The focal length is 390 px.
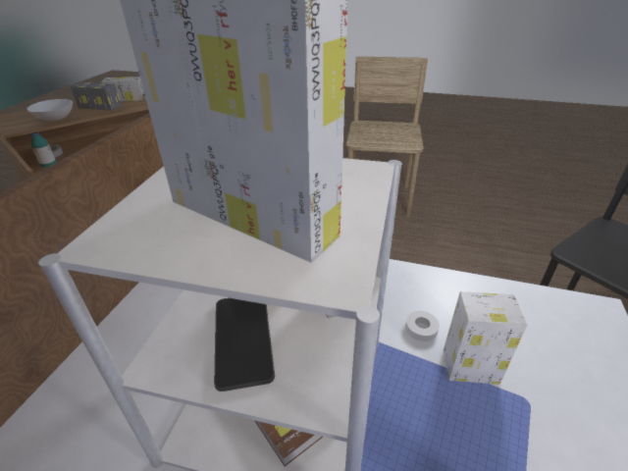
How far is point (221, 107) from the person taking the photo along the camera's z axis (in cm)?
34.0

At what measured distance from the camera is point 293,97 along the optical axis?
0.952 ft

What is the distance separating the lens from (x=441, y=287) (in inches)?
37.60

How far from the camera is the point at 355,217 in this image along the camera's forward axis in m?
0.439

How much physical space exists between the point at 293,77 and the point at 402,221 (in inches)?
87.97

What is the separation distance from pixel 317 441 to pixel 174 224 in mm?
445

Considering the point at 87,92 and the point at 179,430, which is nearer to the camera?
the point at 179,430

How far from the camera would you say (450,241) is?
2.267 metres

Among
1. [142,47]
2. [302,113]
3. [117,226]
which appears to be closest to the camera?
[302,113]

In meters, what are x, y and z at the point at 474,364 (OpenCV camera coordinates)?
(0.292, 0.235, 0.715)

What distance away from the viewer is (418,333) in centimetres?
82.1

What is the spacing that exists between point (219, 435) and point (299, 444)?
14.4cm

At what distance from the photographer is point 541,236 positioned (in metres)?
2.293

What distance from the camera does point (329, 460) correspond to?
628 millimetres

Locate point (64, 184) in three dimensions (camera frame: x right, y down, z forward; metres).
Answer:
(-0.466, -0.094, 0.734)

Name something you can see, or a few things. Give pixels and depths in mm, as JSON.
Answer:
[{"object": "phone", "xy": [241, 345], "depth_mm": 545}, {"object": "box", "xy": [483, 337], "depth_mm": 670}]

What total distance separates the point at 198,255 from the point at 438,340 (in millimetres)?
612

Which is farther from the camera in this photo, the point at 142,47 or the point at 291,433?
the point at 291,433
